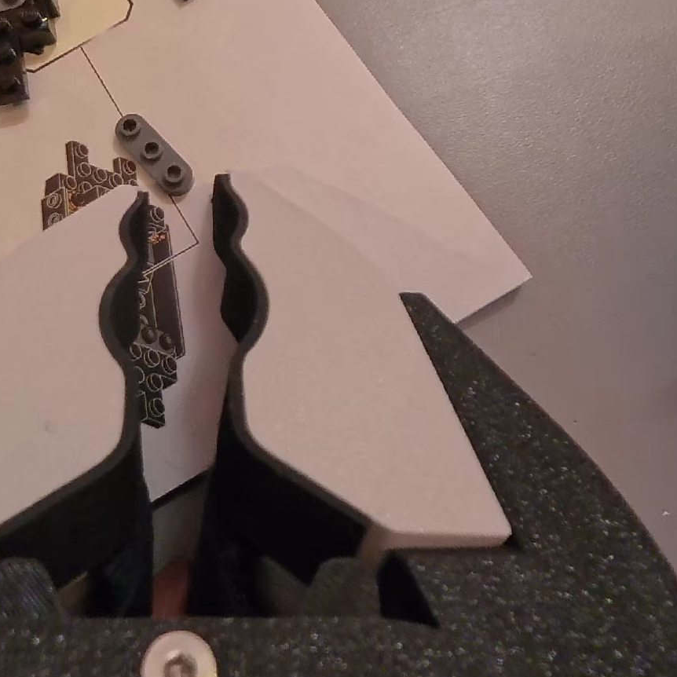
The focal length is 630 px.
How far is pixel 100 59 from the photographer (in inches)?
5.58

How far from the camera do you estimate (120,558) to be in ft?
0.423

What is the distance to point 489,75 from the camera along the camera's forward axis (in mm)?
153

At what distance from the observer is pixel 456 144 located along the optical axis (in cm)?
15.0

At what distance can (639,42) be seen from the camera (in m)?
0.158

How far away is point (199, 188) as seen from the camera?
0.461 feet

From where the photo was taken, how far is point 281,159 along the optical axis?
0.144m

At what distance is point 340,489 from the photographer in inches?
2.85

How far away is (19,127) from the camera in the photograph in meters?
0.137

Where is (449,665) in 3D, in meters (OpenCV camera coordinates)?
(0.007, 0.025, 0.058)
